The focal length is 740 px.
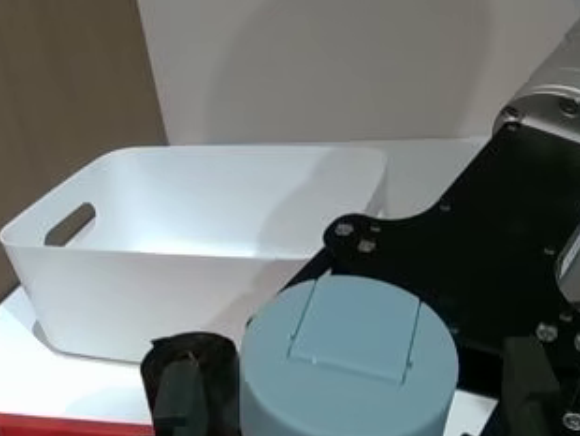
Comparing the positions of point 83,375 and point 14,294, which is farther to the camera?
point 14,294

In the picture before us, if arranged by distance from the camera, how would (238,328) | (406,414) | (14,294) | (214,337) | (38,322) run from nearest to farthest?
(406,414) → (214,337) → (238,328) → (38,322) → (14,294)

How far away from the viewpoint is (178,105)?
1.027 m

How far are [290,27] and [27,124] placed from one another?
0.350 metres

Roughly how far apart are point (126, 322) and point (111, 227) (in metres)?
0.171

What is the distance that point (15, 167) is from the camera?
760 millimetres

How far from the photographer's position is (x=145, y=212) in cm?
77.2

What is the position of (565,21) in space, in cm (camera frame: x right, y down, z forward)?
(33.0, -23.4, 84.7)

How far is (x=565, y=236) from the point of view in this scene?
0.224m

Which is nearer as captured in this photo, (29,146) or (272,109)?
(29,146)

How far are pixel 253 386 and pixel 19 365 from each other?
0.541 meters

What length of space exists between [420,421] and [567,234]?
0.101 meters

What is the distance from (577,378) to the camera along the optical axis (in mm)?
197

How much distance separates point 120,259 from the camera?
562 millimetres

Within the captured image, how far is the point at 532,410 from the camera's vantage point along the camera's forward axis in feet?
0.537

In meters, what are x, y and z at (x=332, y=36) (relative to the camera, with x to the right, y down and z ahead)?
(0.054, -0.232, 0.925)

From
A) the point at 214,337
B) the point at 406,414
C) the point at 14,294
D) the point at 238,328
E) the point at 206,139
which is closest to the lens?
the point at 406,414

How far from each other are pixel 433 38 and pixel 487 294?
735 millimetres

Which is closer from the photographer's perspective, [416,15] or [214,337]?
[214,337]

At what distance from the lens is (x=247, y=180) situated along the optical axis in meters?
0.733

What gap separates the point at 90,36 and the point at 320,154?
0.356m

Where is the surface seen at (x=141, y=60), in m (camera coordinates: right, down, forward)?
(-0.199, -0.212, 0.984)

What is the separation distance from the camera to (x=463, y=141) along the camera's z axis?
0.940 m
